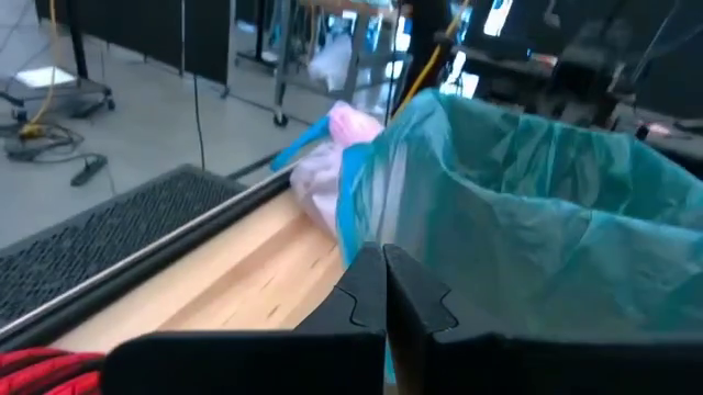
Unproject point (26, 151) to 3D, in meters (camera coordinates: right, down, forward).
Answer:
(-1.742, -0.261, 1.872)

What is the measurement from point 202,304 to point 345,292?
331 mm

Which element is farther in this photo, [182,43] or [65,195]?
[182,43]

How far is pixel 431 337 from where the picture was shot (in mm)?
60

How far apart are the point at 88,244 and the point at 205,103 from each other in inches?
106.30

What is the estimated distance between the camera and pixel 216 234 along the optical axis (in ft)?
1.467

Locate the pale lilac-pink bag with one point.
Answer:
[334, 165]

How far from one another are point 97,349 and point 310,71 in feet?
9.365

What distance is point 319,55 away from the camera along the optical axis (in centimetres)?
286.5

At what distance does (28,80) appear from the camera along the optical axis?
7.579ft

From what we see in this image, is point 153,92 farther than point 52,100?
Yes

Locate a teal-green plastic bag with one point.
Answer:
[539, 209]

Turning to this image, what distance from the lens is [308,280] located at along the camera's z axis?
41.2 centimetres

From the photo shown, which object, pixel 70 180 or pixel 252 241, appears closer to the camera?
pixel 252 241

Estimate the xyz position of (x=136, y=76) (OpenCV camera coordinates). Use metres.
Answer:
(-2.029, -1.164, 3.285)

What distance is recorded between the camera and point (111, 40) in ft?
12.192

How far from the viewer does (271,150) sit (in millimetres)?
2524

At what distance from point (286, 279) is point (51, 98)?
2735 millimetres

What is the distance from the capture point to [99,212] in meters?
0.728
